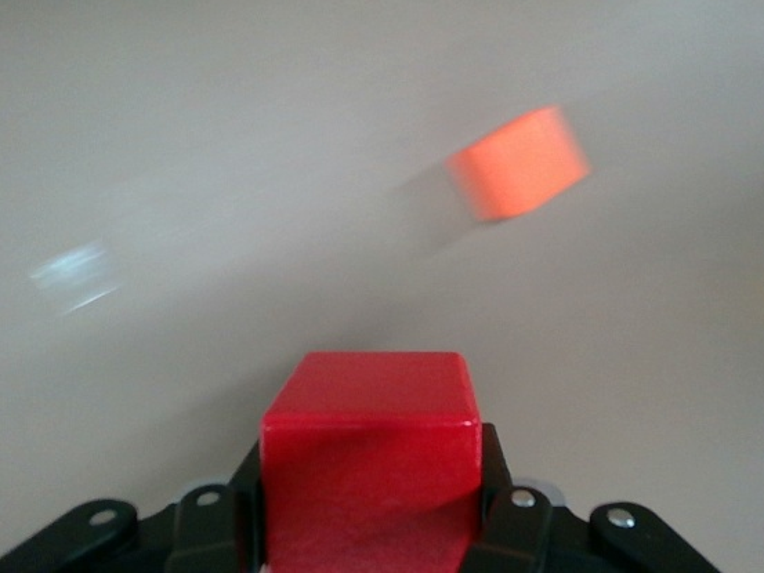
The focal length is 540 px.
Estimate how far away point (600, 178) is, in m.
0.394
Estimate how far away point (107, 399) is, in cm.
30.0
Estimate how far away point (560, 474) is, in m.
0.384
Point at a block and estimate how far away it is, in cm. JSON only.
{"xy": [373, 434], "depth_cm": 11.7}
